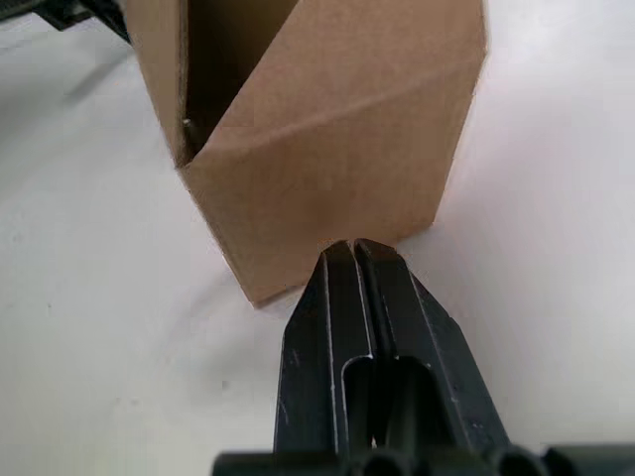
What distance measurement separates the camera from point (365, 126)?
0.07m

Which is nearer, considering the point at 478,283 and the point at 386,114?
the point at 386,114

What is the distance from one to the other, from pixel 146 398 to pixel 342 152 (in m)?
0.09

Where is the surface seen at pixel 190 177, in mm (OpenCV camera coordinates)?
(-21, -11, 67)

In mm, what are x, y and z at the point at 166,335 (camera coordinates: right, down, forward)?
(-47, 30, 121)

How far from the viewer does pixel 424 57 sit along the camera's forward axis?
0.227 feet

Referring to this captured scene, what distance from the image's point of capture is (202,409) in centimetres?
10.8

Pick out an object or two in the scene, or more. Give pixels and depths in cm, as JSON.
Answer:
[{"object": "box", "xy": [327, 149], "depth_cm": 7.5}]

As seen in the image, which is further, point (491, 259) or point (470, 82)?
point (491, 259)

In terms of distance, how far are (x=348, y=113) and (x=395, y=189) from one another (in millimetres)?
30

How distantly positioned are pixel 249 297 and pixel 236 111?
64 millimetres

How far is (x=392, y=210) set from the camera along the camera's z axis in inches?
4.07

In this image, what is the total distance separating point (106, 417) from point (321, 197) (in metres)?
0.09

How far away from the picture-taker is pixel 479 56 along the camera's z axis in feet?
0.24

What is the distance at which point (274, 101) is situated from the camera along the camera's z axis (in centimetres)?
6.6

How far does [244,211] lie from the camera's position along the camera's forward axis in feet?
0.26

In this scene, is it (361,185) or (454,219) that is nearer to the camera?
(361,185)

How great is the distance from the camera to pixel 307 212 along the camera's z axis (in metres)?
0.09
